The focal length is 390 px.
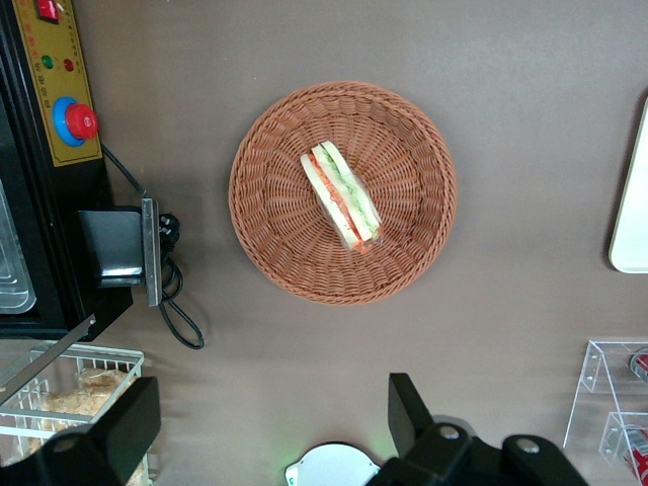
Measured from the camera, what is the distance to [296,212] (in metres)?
0.558

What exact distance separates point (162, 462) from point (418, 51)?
834 millimetres

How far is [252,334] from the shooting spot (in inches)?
25.47

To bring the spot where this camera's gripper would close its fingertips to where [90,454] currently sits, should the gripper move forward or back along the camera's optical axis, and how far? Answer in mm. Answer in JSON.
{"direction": "back", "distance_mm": 66}

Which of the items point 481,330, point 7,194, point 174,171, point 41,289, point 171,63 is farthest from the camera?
point 481,330

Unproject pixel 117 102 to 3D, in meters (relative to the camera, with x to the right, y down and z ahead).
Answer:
(-0.286, -0.199, 0.534)

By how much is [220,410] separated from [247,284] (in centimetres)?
26.1

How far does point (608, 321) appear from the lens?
605 mm

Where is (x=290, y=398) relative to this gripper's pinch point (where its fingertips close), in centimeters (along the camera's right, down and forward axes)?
(-5.2, 21.1, 52.3)

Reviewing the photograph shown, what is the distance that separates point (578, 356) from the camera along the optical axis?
0.629 metres

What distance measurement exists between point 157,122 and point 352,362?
1.552ft

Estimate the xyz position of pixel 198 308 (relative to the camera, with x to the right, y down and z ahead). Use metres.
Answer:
(-0.207, 0.097, 0.636)

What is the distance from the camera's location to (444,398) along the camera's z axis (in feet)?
2.192

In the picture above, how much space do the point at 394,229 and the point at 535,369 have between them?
0.344m

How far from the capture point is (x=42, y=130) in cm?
43.3

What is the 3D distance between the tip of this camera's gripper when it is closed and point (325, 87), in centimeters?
38.2

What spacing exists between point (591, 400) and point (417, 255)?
42.1 centimetres

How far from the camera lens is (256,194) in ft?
1.778

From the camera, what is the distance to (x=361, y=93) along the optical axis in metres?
0.457

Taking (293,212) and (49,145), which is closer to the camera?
(49,145)

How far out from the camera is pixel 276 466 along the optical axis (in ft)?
2.431

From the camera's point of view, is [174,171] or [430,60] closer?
[430,60]

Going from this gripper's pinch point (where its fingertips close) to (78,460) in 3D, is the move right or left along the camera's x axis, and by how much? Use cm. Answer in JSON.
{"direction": "left", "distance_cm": 4.8}

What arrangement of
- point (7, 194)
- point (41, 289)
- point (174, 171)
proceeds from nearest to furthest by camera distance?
point (7, 194), point (41, 289), point (174, 171)

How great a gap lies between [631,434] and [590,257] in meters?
0.336

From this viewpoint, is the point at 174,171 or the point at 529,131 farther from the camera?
the point at 174,171

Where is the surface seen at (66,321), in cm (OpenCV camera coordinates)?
(-32.7, 9.2, 49.0)
